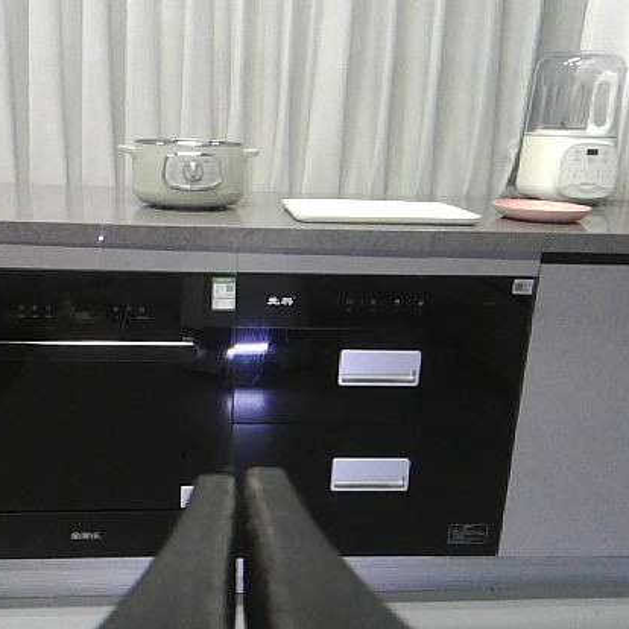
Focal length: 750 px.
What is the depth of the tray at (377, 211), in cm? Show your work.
Actual size ≈ 39.1 cm
Opposite edges: (284, 210), (476, 214)
Apparent size = sqrt((476 - 284)^2 + (214 - 210)^2) = 192 px
Depth = focal length * actual size / apparent size = 750 * 39.1 / 192 = 152.7 cm
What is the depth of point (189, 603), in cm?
7.9
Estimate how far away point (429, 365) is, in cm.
150.0
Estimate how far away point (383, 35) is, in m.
1.884
